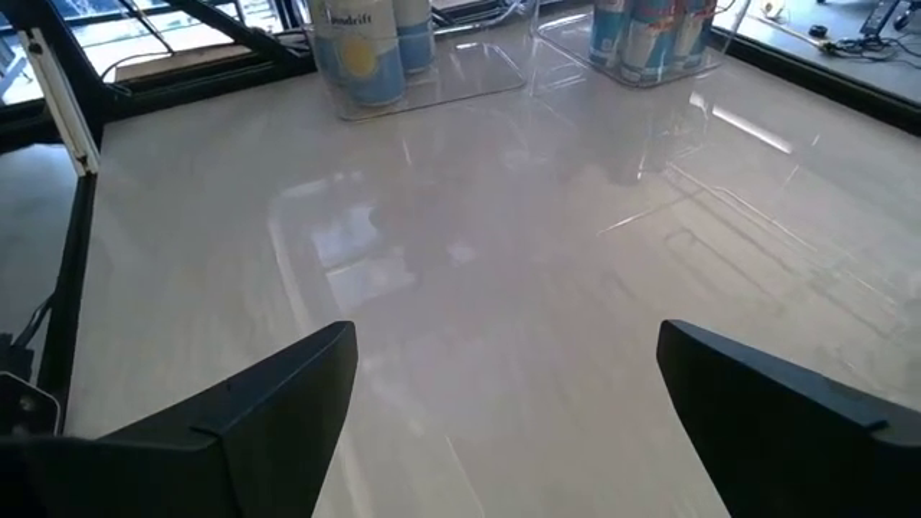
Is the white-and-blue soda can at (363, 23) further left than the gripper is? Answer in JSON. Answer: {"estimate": true}
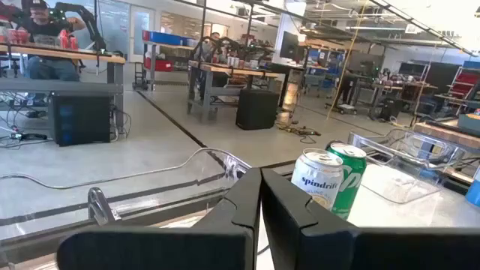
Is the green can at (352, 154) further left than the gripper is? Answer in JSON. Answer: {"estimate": false}
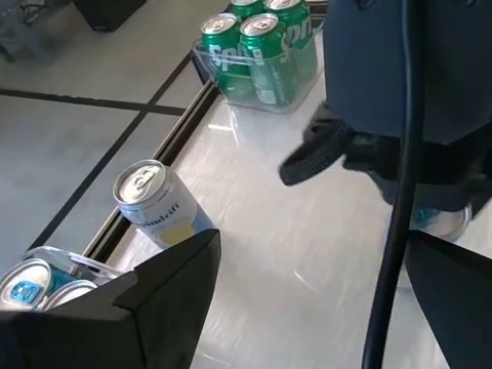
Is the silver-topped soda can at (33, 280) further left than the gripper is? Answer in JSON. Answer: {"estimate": true}
